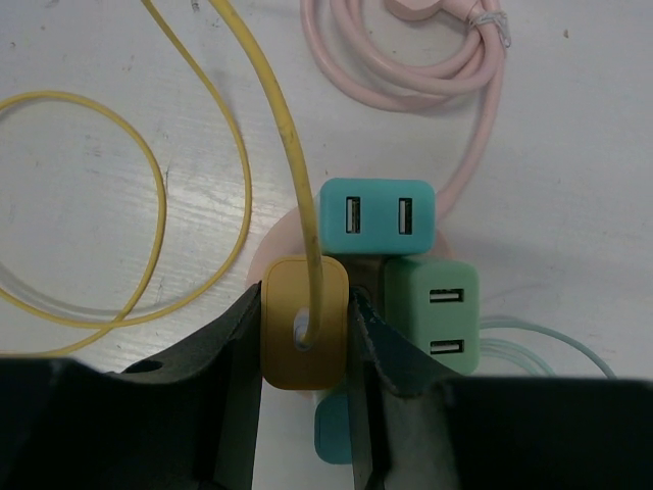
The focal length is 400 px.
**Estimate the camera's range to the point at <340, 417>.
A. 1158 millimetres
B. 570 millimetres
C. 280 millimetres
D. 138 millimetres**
D

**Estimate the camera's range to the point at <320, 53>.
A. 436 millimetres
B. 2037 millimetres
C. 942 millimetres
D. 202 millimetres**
D

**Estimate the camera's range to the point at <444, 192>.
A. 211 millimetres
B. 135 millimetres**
A

